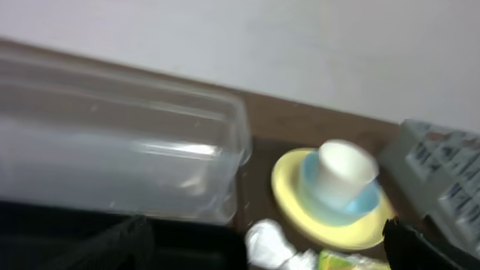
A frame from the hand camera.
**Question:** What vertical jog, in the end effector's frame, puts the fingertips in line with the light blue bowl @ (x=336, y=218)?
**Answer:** down by 17.9 cm

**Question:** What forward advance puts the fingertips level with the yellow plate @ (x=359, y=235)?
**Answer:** 19.8 cm

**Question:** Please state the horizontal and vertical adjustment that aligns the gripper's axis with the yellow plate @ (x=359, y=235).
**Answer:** right by 12.4 cm, down by 21.0 cm

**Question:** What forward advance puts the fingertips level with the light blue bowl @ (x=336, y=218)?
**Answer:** 19.8 cm

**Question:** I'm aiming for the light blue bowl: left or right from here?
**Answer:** right

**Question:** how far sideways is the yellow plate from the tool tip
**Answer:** right by 12.4 cm

